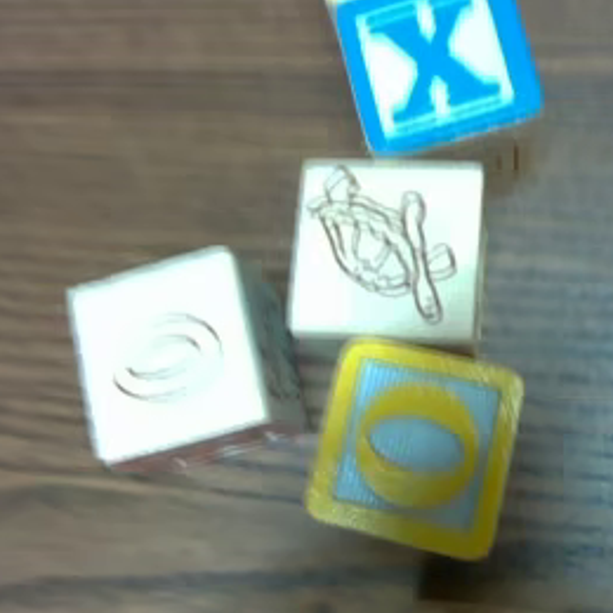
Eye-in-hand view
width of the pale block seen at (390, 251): 30 mm
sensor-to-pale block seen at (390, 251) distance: 124 mm
